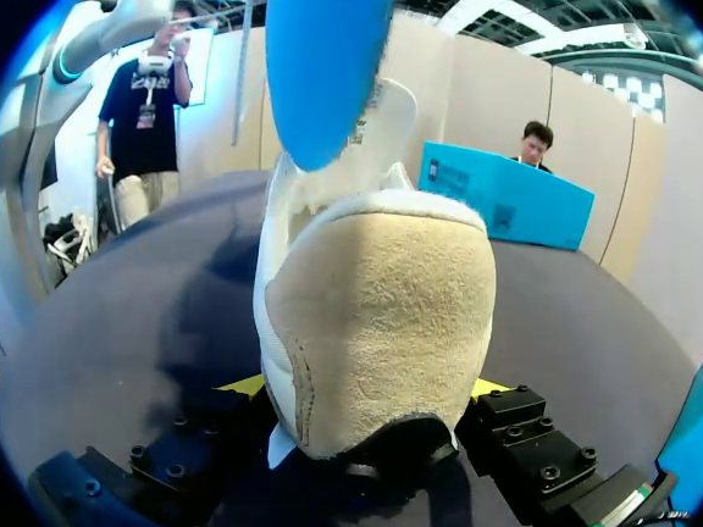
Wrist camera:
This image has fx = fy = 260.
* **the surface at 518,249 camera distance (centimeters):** 36.3
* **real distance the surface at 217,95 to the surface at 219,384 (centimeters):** 215.3
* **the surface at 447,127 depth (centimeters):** 162.2
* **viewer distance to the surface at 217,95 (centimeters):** 147.5
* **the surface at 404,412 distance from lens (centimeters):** 6.3
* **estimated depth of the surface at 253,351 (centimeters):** 15.6
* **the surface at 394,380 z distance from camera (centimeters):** 6.3
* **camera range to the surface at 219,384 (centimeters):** 12.9
